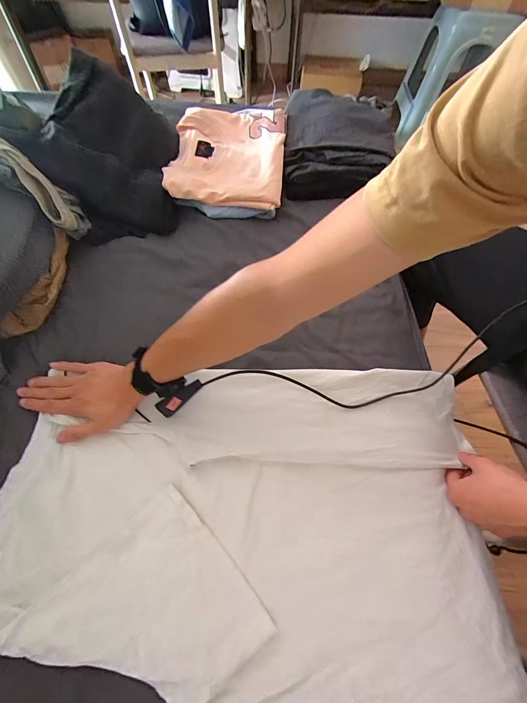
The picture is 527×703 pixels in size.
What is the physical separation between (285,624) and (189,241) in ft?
2.092

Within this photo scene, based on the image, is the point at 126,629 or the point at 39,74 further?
the point at 39,74

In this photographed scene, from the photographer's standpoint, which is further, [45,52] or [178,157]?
[45,52]

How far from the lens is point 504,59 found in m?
0.168

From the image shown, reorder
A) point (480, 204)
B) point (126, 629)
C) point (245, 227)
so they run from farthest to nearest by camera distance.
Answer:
point (245, 227)
point (126, 629)
point (480, 204)

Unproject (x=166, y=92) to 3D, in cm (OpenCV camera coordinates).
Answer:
(-58.3, -156.3, 182.3)

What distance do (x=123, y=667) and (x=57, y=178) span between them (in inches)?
30.43

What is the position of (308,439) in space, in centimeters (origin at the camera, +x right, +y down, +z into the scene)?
(6.8, 13.3, 45.4)

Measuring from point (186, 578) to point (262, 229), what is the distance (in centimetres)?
62.0

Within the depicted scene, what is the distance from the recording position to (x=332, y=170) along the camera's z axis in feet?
2.211

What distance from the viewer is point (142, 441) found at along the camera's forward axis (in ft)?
1.474

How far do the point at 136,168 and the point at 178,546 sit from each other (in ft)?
2.373

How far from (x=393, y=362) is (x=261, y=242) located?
0.346 metres

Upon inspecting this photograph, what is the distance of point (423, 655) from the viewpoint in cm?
34.8

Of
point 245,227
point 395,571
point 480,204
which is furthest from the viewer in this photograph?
point 245,227

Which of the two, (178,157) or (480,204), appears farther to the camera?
(178,157)

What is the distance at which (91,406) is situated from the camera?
1.479 ft

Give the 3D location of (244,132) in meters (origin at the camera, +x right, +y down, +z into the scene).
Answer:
(-0.048, -0.543, 0.749)

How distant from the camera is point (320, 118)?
0.724m

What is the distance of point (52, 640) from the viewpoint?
33.0cm

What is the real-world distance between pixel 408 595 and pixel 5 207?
2.739 feet

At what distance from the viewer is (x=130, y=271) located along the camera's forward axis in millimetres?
580

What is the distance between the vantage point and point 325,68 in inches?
65.45
